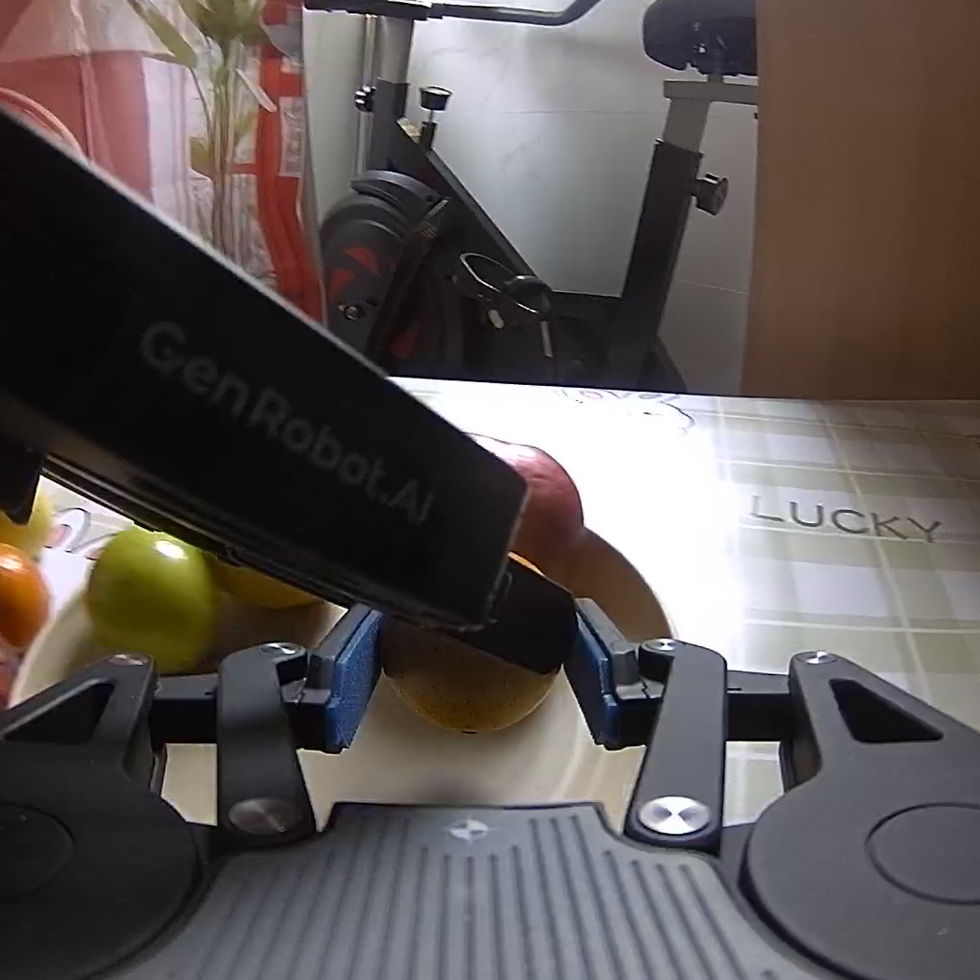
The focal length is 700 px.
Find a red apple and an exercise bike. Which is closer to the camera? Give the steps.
Red apple: pixel (548, 534), depth ≈ 19.8 cm
Exercise bike: pixel (429, 290), depth ≈ 120.1 cm
Comparison: 19.8 < 120.1
Answer: red apple
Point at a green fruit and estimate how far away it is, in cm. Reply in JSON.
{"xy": [149, 593], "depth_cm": 18.8}
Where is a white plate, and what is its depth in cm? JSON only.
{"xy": [404, 757], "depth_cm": 17.4}
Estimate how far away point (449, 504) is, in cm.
7.1
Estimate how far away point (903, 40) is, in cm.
34.5
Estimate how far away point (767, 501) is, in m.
0.29
